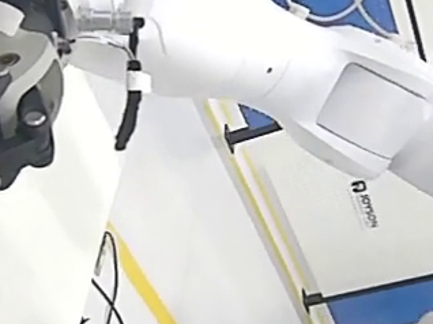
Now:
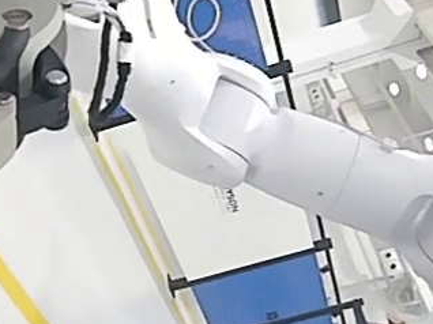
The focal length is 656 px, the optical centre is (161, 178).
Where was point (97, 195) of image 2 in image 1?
[232, 208]
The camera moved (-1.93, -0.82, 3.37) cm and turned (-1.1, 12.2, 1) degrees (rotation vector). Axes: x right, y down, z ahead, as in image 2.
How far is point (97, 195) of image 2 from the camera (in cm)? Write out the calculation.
In image 1: (232, 208)
Lens distortion: small
Without the rotation = (232, 208) rotated by (1.1, -12.2, -1) degrees = (92, 195)
Disparity in x = 92 - 97 = -5 px, too small to triangulate
Depth: about 336.4 cm
